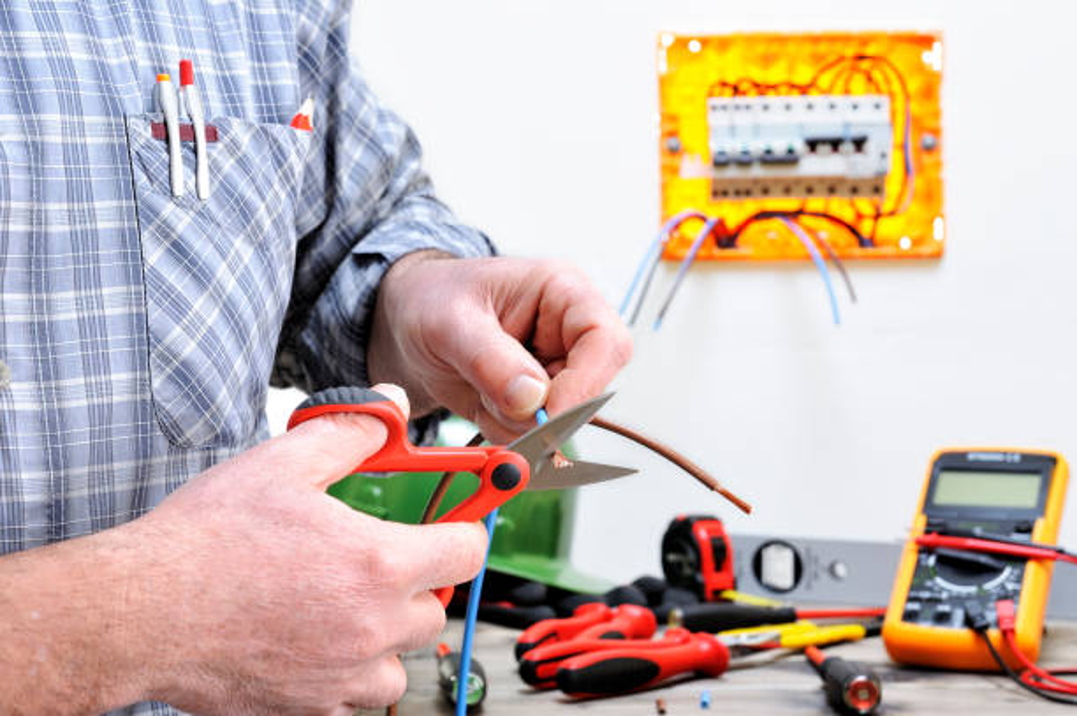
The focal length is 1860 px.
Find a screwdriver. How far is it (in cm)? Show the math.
Location: (755, 616)
Edges: (669, 618), (886, 613)
Size in the image = √((886 − 669)² + (618 − 613)²) = 217 px
Actual size ≈ 14.3 cm
Distance from the camera = focal length × actual size ÷ size in the image = 1860 × 14.3 ÷ 217 = 122.6 cm
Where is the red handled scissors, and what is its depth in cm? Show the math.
Location: (479, 461)
Edges: (289, 423), (634, 472)
Size in the image = √((634 − 289)² + (472 − 423)²) = 348 px
Actual size ≈ 15.8 cm
Distance from the camera = focal length × actual size ÷ size in the image = 1860 × 15.8 ÷ 348 = 84.4 cm
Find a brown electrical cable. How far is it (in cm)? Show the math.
Location: (613, 430)
Edges: (440, 479), (743, 500)
Size in the image = √((743 − 440)² + (500 − 479)²) = 304 px
Actual size ≈ 15.0 cm
Distance from the camera = focal length × actual size ÷ size in the image = 1860 × 15.0 ÷ 304 = 91.8 cm
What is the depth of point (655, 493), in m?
1.593
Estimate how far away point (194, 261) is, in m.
0.928
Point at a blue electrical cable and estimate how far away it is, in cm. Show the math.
Location: (685, 268)
Edges: (655, 329), (715, 217)
Size in the image = √((715 − 655)² + (329 − 217)²) = 127 px
Actual size ≈ 10.7 cm
Distance from the camera = focal length × actual size ÷ size in the image = 1860 × 10.7 ÷ 127 = 156.7 cm
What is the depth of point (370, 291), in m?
1.061
